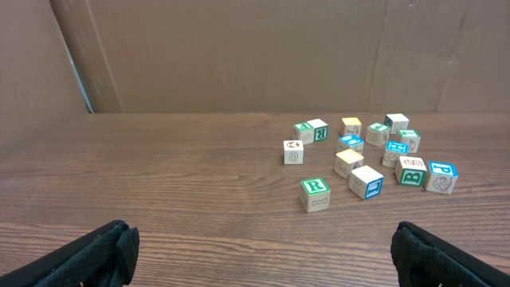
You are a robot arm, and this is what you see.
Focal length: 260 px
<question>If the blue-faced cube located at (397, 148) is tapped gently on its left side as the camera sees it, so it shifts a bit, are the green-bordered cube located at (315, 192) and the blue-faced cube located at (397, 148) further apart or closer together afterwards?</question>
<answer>Further apart</answer>
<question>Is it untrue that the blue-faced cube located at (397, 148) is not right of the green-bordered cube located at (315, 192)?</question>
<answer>Yes</answer>
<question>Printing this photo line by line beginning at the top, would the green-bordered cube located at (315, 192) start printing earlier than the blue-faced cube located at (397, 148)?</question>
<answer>No</answer>
